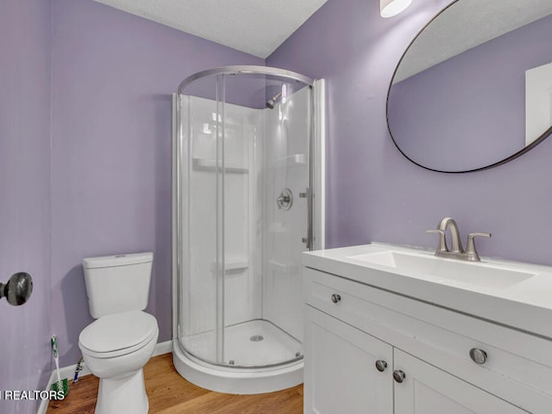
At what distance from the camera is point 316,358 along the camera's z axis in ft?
4.02

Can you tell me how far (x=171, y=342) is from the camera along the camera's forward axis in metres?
2.21

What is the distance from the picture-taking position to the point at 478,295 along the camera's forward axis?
693 millimetres

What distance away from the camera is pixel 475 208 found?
3.70 ft

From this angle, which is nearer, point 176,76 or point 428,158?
point 428,158

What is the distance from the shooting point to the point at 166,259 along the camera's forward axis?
2.21m

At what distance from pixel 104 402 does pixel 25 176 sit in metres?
1.16

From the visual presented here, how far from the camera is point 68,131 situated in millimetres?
1895

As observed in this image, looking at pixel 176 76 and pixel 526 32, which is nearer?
pixel 526 32

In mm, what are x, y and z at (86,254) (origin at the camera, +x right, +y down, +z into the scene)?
(-1255, 314, 1944)

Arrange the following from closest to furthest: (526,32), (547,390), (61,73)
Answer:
(547,390) < (526,32) < (61,73)

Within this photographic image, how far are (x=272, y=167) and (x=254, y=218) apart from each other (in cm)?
38

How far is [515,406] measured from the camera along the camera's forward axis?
2.09 feet

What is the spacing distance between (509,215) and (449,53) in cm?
73

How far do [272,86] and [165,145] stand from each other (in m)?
0.93

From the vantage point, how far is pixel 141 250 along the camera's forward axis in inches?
83.1

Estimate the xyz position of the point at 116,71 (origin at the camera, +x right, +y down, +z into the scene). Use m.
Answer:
(-1.12, -0.95, 2.04)

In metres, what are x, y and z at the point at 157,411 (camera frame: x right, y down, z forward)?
(-0.63, 1.10, 1.55)

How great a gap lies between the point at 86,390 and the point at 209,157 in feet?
5.26

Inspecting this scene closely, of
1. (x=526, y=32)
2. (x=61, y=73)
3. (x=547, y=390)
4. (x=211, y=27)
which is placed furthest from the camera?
(x=211, y=27)

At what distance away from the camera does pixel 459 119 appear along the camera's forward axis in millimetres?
1188

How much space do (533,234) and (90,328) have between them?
81.4 inches
